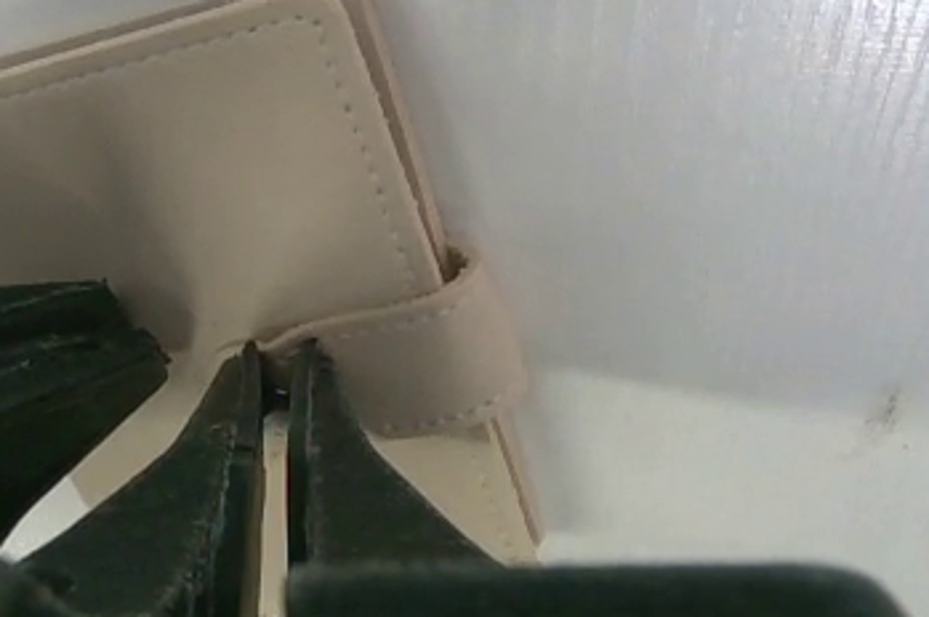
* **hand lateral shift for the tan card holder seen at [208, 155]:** Left: 0.9 centimetres
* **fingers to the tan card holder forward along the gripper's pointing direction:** 1.5 centimetres
